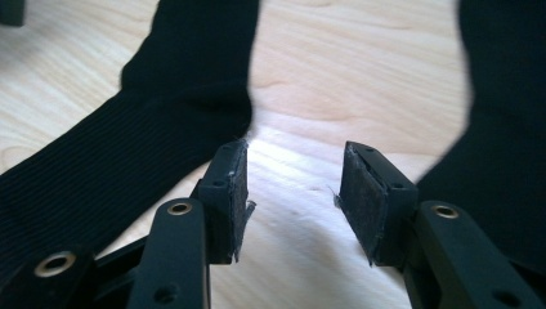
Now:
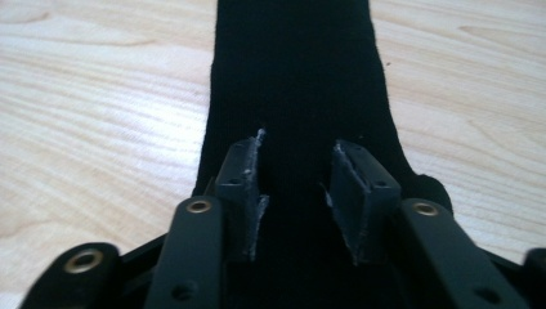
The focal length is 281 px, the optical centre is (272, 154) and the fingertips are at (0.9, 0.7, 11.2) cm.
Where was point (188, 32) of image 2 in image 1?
[434, 26]
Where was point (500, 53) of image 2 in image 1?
out of view
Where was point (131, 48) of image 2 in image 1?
[394, 30]
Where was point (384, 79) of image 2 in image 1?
out of view
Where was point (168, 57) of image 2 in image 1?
[422, 39]
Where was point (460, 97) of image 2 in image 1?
out of view
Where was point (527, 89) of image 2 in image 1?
out of view
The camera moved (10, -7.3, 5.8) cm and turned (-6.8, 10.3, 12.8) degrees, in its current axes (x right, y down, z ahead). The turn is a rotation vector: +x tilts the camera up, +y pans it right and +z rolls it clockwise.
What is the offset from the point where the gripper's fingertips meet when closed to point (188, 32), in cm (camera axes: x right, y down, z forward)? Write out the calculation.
Same point in image 1: (434, 26)
Lens distortion: small
With the camera's turn undone = (434, 26) rotated by (6.8, -10.3, -12.8) degrees = (347, -33)
Parallax in x = 347 − 188 = 159 px
Pixels from centre = 347 − 272 = 75 px
Depth = (focal length × move right − pixels from centre × move ahead) / parallax = (281 × 10 − 75 × 5.8) / 159 = (2810 − 435) / 159 = 2375 / 159 = 14.9 cm
Right of the camera = (x − centre x) × depth / focal length = (188 − 272) × 14.9 / 281 = -4.5 cm
Down from the camera = (y − centre y) × depth / focal length = (32 − 154) × 14.9 / 281 = -6.5 cm
From the fingertips = (right, down, depth) − fingertips = (-4.5, -6.5, 14.9) − (0.9, 0.7, 11.2) = (-5.4, -7.2, 3.7) cm
Between the fingers? no
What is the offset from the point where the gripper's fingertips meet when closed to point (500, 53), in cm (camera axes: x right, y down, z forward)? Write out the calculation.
Same point in image 1: out of view, so can't triangulate
Estimated depth ≈ 14.5 cm
Right of the camera ≈ 11.9 cm
Down from the camera ≈ -5.3 cm
From the fingertips = (right, down, depth) − fingertips = (11.9, -5.3, 14.5) − (0.9, 0.7, 11.2) = (11.0, -6.0, 3.3) cm
Between the fingers? no
